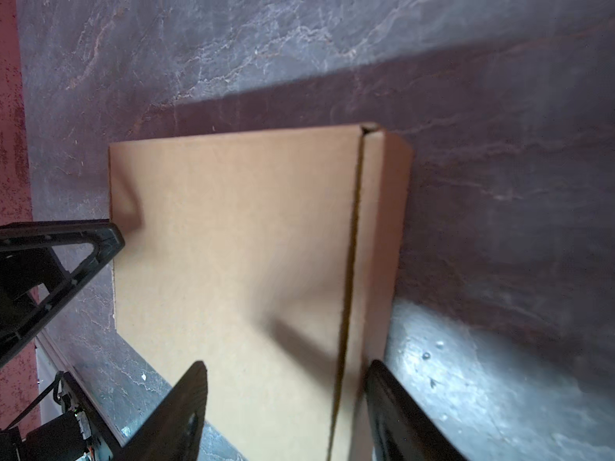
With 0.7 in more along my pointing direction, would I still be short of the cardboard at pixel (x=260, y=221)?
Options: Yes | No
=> Yes
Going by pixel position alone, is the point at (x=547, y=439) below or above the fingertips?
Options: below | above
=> below
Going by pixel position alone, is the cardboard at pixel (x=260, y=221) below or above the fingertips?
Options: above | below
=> above
